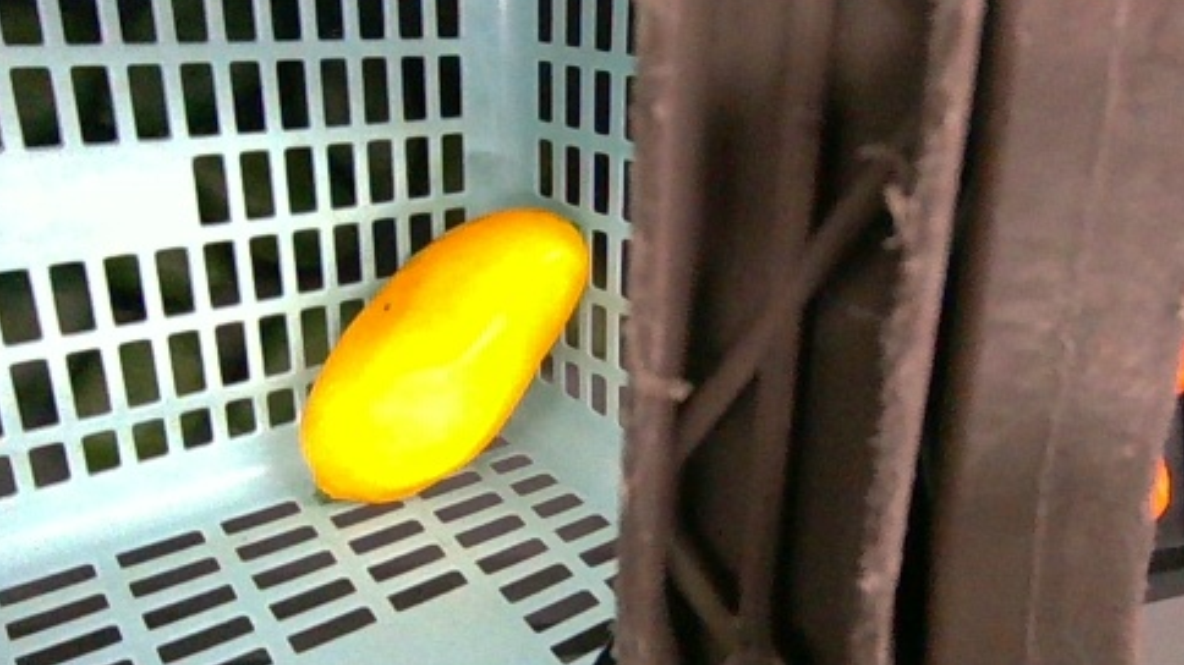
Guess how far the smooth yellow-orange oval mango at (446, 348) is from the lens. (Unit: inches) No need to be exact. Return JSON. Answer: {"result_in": 11}
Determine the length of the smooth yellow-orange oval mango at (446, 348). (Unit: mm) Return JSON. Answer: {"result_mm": 108}
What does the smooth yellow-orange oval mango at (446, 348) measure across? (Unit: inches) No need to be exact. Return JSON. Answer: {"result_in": 2}
